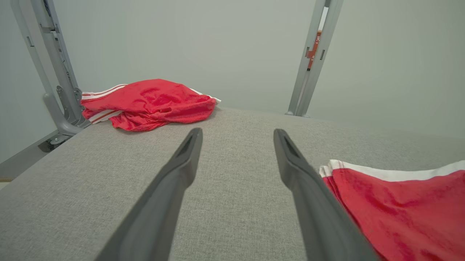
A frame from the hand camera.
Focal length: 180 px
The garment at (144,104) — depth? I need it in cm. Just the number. 36.5
